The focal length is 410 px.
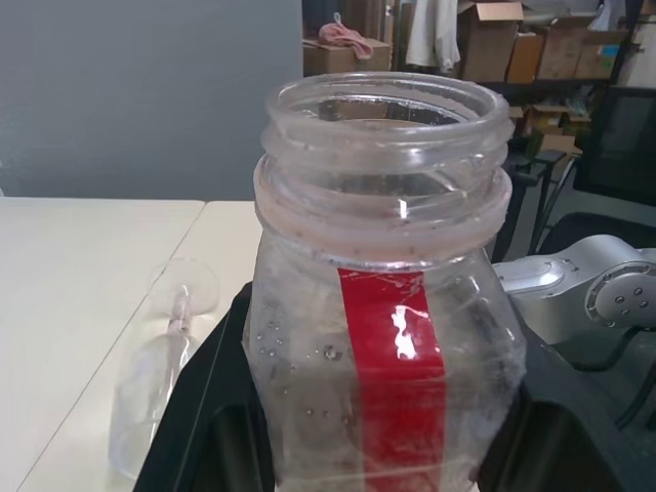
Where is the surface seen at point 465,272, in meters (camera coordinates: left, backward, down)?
(-0.023, -0.066, 0.004)

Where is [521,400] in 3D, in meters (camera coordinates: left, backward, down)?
(-0.030, -0.062, 0.023)

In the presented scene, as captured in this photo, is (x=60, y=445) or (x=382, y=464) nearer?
(x=382, y=464)

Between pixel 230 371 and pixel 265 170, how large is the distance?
0.03 metres

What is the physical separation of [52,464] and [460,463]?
30.6 cm

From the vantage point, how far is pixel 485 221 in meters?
0.06

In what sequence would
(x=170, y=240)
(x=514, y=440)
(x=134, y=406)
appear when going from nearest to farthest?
(x=514, y=440), (x=134, y=406), (x=170, y=240)

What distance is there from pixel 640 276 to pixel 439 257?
0.904ft

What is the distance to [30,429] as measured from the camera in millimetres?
288

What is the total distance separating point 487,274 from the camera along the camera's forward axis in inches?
2.68

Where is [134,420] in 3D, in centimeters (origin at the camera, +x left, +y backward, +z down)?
(12.8, -26.8, 11.5)

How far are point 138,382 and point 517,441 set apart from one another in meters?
0.28

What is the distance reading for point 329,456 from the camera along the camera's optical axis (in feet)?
0.21

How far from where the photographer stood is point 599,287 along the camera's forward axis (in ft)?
0.87

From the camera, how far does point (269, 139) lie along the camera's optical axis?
0.201ft

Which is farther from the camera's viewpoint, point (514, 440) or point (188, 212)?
point (188, 212)

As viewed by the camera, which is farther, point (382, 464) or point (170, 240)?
point (170, 240)

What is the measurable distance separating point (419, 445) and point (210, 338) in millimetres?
39

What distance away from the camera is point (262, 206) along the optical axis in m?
0.07

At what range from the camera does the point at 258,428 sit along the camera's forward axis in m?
0.06

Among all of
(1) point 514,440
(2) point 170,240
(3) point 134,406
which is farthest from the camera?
(2) point 170,240

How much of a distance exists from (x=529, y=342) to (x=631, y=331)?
27.9cm

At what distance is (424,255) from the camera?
0.203ft
